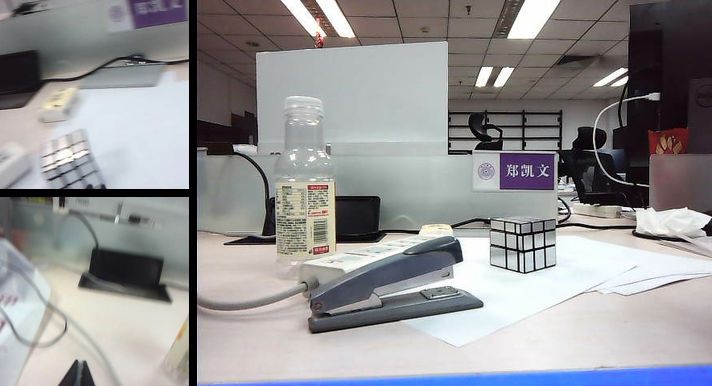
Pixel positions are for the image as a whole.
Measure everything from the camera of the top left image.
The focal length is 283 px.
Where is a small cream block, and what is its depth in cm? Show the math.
Pixel: (57, 105)
Opposite edges: (47, 122), (71, 87)
Apparent size = sqrt((71 - 47)**2 + (122 - 87)**2) = 42 px
Actual size ~ 8.6 cm
Depth = focal length * actual size / apparent size = 283 * 8.6 / 42 = 57.9 cm
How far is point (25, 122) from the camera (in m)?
0.567
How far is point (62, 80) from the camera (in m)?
0.695
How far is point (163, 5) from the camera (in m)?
0.590
